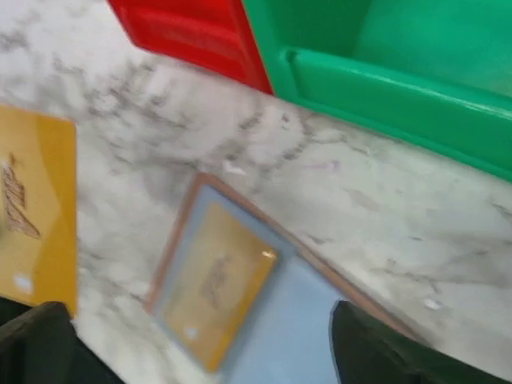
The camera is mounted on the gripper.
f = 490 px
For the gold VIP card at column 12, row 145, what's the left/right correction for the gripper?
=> 6.9 cm left
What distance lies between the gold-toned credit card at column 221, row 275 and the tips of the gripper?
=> 11.9 cm
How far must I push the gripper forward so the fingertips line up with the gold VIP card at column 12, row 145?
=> 6.2 cm
